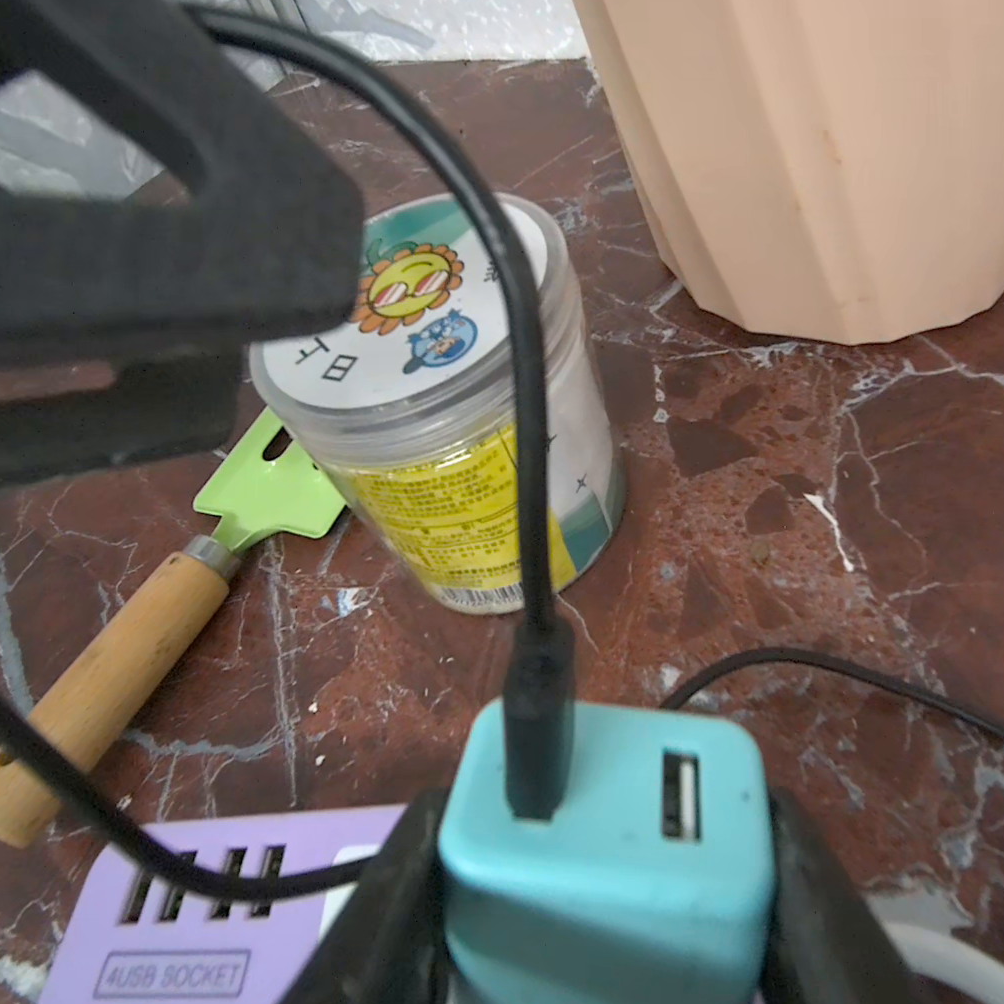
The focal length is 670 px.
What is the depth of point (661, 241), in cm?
27.4
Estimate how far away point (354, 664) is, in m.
0.21
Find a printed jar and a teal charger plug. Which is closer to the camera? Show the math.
Printed jar: pixel (389, 394), depth ≈ 14.7 cm
Teal charger plug: pixel (609, 911), depth ≈ 7.5 cm
Depths: 7.5 < 14.7
Answer: teal charger plug
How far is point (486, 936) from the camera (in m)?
0.08
